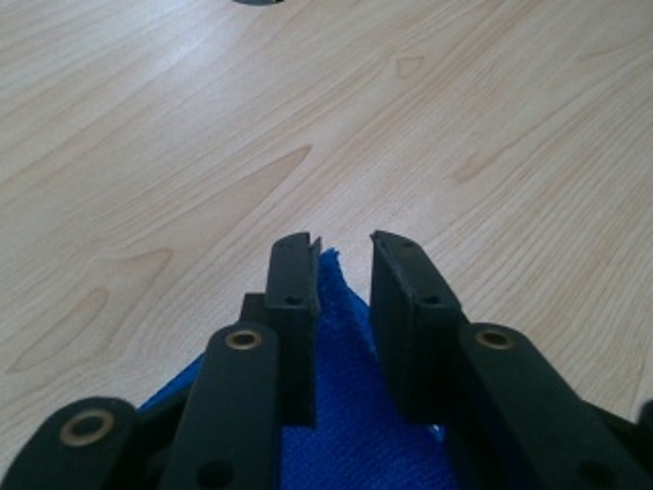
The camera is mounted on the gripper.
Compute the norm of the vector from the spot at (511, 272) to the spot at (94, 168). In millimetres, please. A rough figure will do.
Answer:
~165 mm
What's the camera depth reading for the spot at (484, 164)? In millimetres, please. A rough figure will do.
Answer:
About 196 mm from the camera.
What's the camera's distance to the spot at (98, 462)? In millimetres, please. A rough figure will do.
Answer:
Depth: 50 mm.
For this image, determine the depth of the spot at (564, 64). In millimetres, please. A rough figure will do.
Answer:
237 mm, roughly.
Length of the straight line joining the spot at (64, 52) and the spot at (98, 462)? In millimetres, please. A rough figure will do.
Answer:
Approximately 205 mm.
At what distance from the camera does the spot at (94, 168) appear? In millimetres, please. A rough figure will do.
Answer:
Its depth is about 167 mm.
